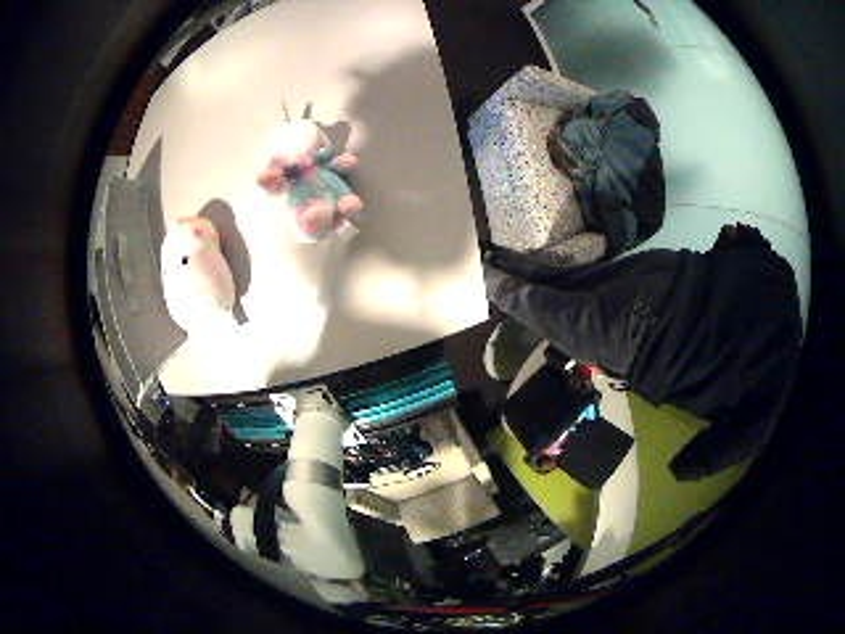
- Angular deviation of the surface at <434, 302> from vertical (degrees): 90
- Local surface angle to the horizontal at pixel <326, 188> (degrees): 34
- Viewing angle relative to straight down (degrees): 27
